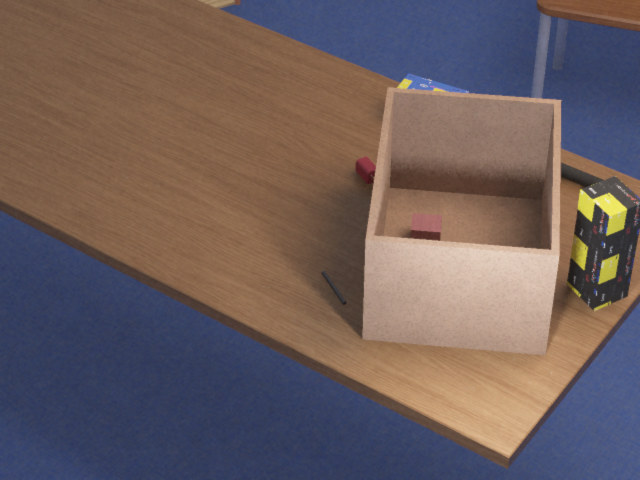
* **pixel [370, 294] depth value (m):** 2.62
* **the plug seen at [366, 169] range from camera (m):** 2.97
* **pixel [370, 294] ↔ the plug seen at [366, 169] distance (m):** 0.41
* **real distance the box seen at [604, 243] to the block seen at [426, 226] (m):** 0.34
